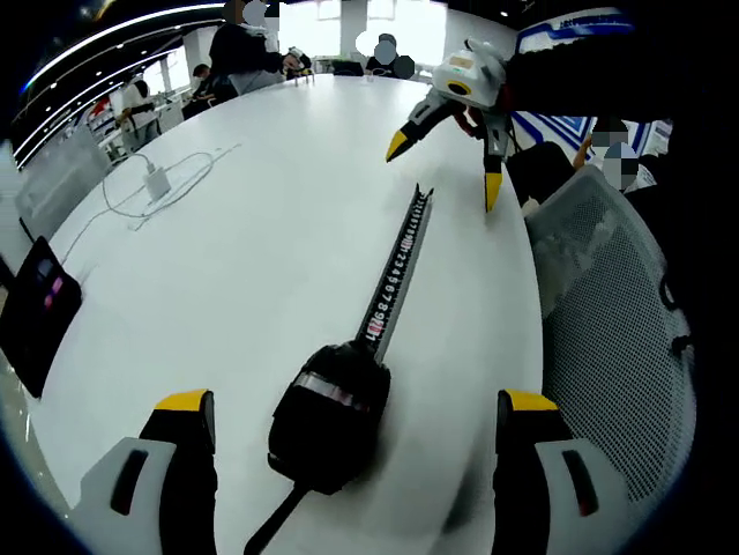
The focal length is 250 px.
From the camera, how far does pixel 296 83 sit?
3.524ft

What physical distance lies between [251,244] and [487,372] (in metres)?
0.282

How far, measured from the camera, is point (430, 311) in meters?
0.224

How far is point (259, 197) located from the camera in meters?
0.316

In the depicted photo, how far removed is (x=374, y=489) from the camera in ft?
0.427

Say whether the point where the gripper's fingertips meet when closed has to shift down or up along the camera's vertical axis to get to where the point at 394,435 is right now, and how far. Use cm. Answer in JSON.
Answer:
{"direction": "down", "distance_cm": 5.8}

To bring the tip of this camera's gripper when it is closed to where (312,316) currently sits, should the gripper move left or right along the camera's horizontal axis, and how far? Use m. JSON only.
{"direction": "left", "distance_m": 0.049}

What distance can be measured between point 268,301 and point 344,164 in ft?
0.910

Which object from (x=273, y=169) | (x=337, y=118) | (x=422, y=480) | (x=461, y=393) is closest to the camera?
(x=422, y=480)

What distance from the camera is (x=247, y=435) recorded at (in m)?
0.146

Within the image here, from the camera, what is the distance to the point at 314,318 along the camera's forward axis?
0.697 feet

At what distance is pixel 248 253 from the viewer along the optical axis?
25.2 cm

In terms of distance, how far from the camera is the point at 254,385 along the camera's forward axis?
0.171 m

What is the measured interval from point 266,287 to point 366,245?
0.116 metres

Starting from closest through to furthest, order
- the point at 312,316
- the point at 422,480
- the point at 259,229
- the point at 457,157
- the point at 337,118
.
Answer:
the point at 422,480, the point at 312,316, the point at 259,229, the point at 457,157, the point at 337,118

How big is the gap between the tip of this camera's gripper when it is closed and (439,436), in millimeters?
94

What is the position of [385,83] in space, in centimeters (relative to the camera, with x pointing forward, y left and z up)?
(112.7, -12.9, 119.6)

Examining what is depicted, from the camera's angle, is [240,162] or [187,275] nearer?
[187,275]

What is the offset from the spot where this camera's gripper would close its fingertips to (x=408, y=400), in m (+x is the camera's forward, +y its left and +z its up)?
(0.059, -0.031, -0.036)

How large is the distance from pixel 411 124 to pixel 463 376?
305mm

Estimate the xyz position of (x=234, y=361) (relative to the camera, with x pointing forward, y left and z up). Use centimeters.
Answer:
(18.1, 11.0, -6.8)

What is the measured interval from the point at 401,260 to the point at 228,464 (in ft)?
0.794

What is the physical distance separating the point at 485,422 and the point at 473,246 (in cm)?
20.3

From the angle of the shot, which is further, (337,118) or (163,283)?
(337,118)

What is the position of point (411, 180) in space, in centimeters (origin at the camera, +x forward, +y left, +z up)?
(36.3, -7.6, 16.0)

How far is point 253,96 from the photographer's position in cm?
88.3
